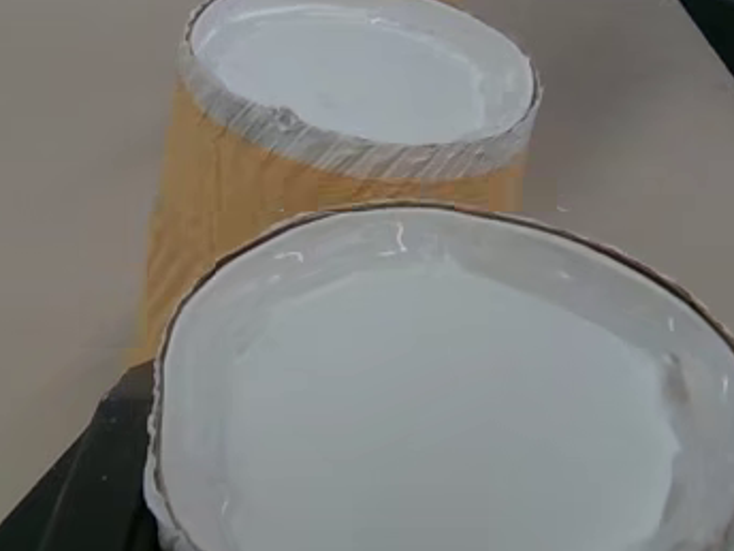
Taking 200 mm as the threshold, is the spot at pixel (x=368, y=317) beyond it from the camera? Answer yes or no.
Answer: no
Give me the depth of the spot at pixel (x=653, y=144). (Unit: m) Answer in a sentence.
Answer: Measured from the camera, the spot at pixel (x=653, y=144) is 0.293 m away.
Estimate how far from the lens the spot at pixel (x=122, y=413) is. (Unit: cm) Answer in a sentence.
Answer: The spot at pixel (x=122, y=413) lies at roughly 8.2 cm from the camera.
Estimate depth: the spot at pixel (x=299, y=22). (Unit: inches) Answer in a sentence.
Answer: The spot at pixel (x=299, y=22) has a depth from the camera of 5.1 in.
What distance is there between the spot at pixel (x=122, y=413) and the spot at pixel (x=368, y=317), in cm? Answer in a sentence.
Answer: Measured point to point, the spot at pixel (x=122, y=413) and the spot at pixel (x=368, y=317) are 2.6 cm apart.
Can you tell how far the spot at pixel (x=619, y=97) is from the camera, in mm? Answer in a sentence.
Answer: The spot at pixel (x=619, y=97) appears at a camera distance of 316 mm.
